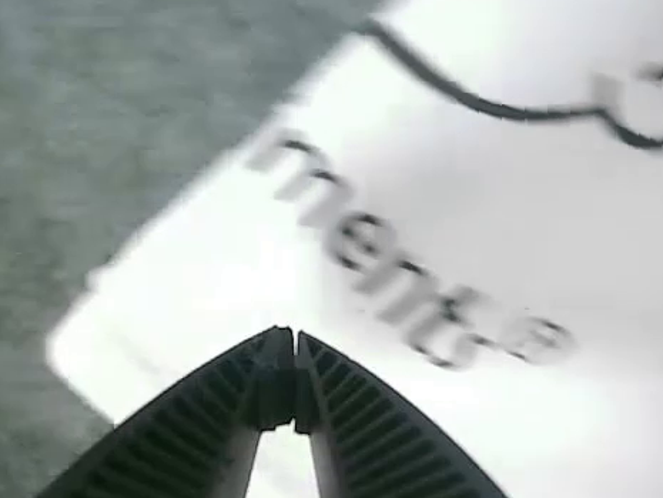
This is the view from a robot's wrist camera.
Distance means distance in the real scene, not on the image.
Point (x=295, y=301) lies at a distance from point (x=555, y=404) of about 70 millimeters.
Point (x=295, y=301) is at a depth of 162 millimeters.
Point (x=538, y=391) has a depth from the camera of 162 millimeters.
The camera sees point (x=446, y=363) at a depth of 162 millimeters.
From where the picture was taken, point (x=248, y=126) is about 153 millimeters away.
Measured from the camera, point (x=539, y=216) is 152 millimeters away.
